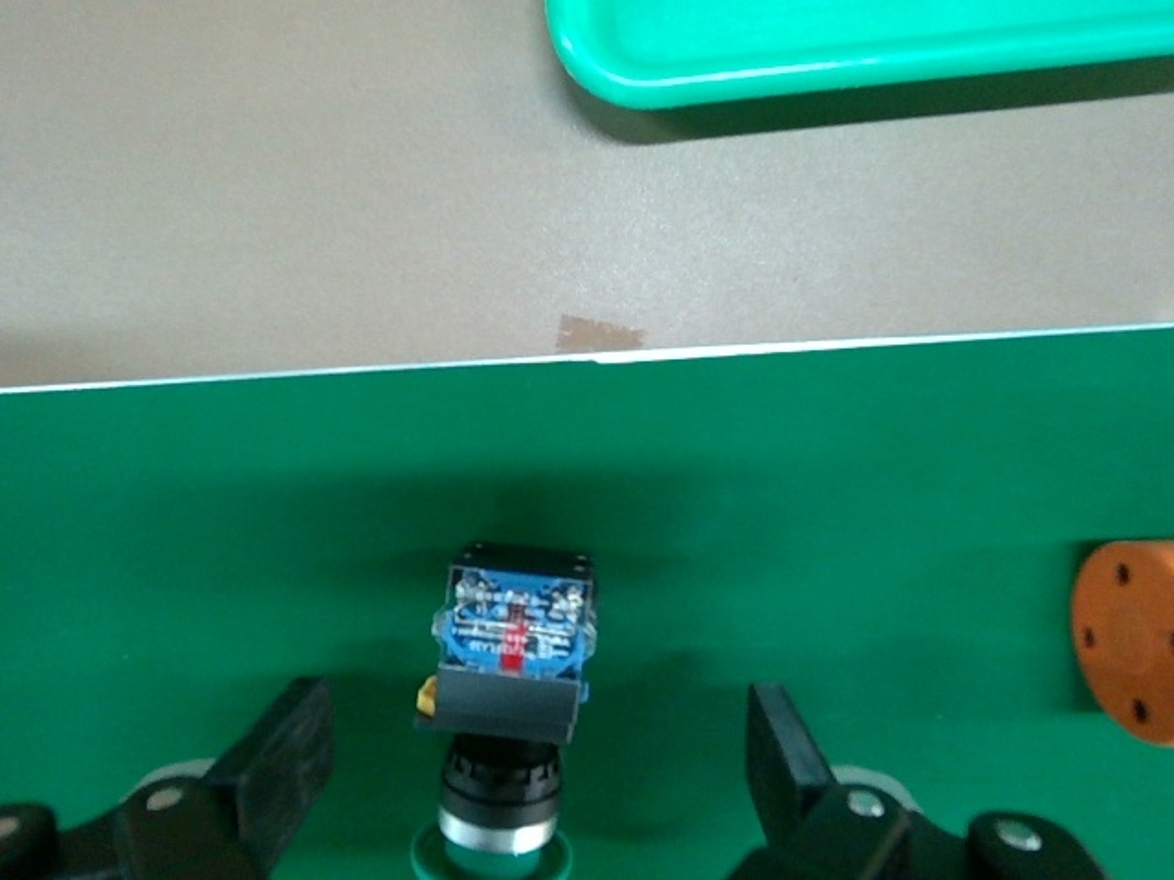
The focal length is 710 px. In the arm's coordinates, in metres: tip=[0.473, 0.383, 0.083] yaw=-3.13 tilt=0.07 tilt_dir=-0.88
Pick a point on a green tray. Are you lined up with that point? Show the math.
Green tray: at (642, 54)
Spot straight below the gripper: (544, 701)
Gap right in the picture ~ 0.028 m
Gap up in the picture ~ 0.184 m
Picture right, in the arm's axes = (cos(yaw), sin(yaw)) = (cos(-3.13), sin(-3.13)) = (-1.000, -0.012)
Picture up, in the arm's axes = (-sin(yaw), cos(yaw)) = (0.012, -1.000)
Move = gap right * picture right + gap up * picture up = 0.028 * (-1.000, -0.012) + 0.184 * (0.012, -1.000) = (-0.026, -0.184) m
Goal = tip + move = (0.473, 0.383) + (-0.026, -0.184) = (0.447, 0.199) m
Length of the move = sqrt((-0.026)**2 + (-0.184)**2) = 0.186 m
Lined up (within 0.02 m)? 0.186 >= 0.02, so no
